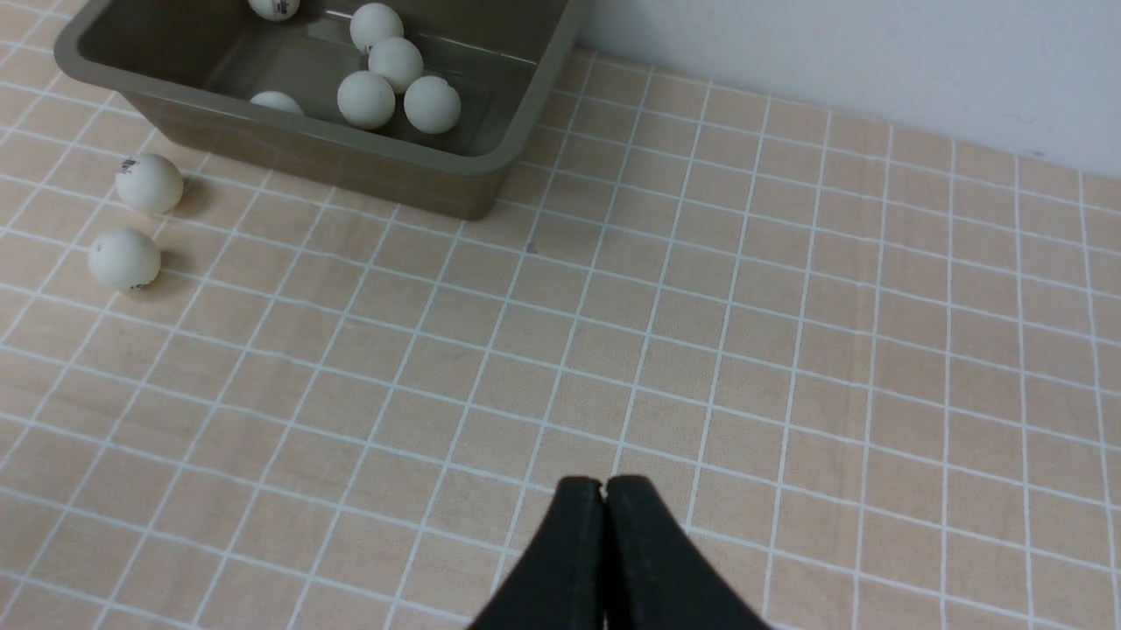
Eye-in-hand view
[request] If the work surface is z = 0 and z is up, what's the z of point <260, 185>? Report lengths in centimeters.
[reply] 0.0 centimetres
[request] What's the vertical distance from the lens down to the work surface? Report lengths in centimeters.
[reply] 44.1 centimetres
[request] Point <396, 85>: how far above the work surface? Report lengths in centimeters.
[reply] 2.1 centimetres
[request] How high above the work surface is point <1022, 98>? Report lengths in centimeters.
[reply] 4.6 centimetres
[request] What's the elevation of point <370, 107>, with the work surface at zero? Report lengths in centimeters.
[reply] 2.8 centimetres
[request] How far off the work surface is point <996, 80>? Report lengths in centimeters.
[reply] 5.5 centimetres
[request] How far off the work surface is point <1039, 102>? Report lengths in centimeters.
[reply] 4.5 centimetres
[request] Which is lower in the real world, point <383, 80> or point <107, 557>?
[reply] point <107, 557>
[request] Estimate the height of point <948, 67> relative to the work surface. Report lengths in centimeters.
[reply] 5.6 centimetres
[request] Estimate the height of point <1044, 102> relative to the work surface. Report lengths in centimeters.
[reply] 4.6 centimetres
